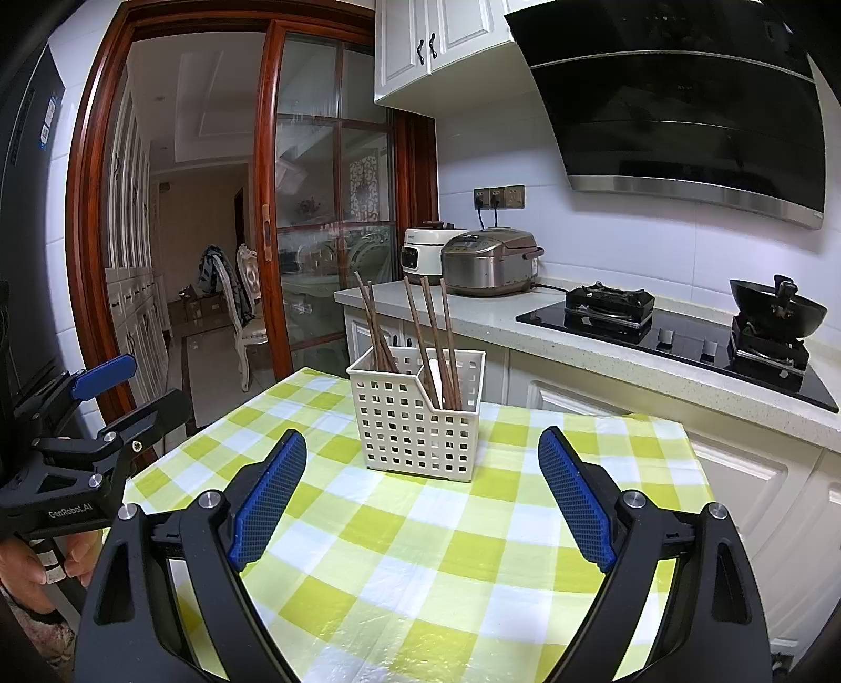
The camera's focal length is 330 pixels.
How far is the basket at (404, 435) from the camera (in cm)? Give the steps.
Actual span ≈ 14.4 cm
Edges: (355, 405), (479, 417)
Span in the image = √((479 − 355)² + (417 − 405)²) = 125 px
Distance = focal length × actual span / span in the image = 330 × 14.4 / 125 = 38.0 cm
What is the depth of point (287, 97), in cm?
97.5
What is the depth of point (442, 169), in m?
1.42
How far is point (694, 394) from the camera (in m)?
0.39
